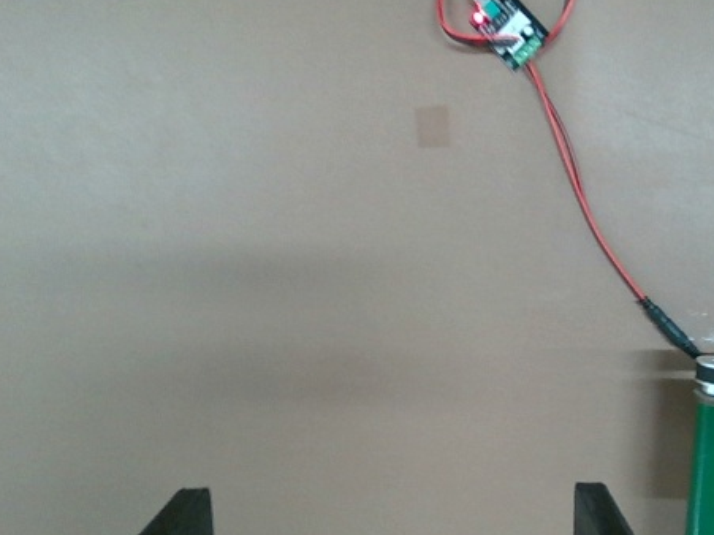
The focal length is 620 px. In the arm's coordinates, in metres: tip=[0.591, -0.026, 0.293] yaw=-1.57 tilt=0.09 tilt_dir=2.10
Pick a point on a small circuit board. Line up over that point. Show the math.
Small circuit board: at (499, 16)
Spot straight below the gripper: (454, 296)
Gap right in the picture ≈ 0.034 m
Gap up in the picture ≈ 0.200 m
Picture right, in the arm's axes = (cos(yaw), sin(yaw)) = (cos(-1.57), sin(-1.57)) = (0.001, -1.000)
Picture up, in the arm's axes = (-sin(yaw), cos(yaw)) = (1.000, 0.001)
Move = gap right × picture right + gap up × picture up = 0.034 × (0.001, -1.000) + 0.200 × (1.000, 0.001) = (0.200, -0.034) m
Goal = tip + move = (0.591, -0.026) + (0.200, -0.034) = (0.791, -0.060) m
Length of the move = √(0.200² + (-0.034)²) = 0.203 m
Lined up already (within 0.02 m)? 0.203 ≥ 0.02, so no
